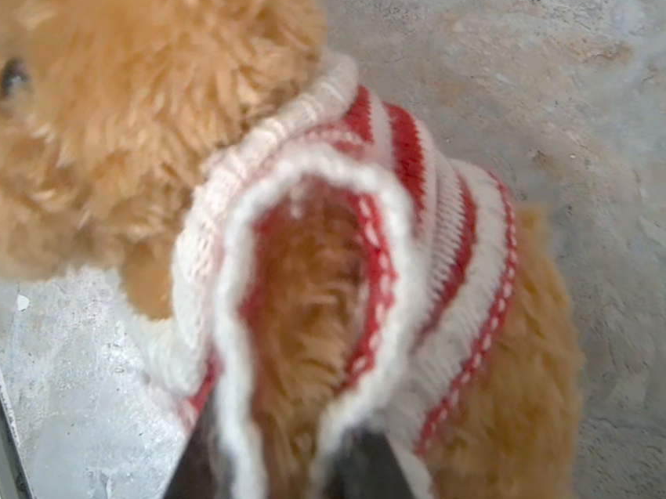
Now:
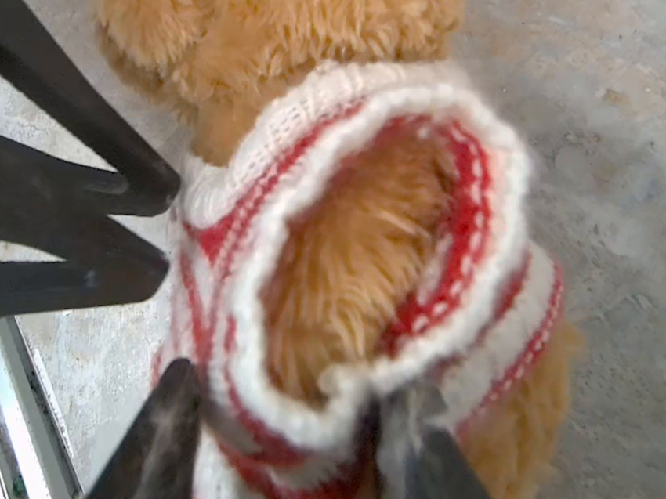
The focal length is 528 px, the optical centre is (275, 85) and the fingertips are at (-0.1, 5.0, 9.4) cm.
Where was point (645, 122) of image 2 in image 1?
[566, 187]
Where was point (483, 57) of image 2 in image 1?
[432, 105]
